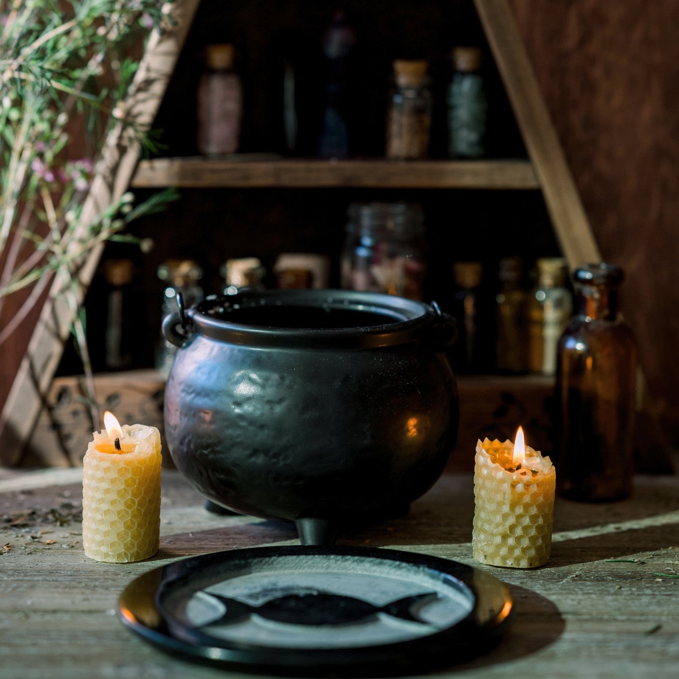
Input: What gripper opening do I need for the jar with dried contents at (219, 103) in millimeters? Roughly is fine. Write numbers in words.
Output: Twenty-five millimetres
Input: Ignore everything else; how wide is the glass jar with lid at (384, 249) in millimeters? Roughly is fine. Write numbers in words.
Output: Fifty-one millimetres
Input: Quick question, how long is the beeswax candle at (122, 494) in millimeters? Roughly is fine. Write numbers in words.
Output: Sixty-two millimetres
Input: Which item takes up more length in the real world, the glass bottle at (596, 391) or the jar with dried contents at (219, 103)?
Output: The glass bottle
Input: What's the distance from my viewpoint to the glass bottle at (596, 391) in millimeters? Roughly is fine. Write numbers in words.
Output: Seven hundred forty-two millimetres
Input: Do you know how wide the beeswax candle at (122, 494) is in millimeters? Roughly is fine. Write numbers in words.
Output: Thirty-four millimetres
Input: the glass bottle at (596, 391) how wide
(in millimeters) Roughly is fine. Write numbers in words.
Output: Thirty-nine millimetres
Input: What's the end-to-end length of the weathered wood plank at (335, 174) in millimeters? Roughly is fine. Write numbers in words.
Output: Two hundred eighteen millimetres
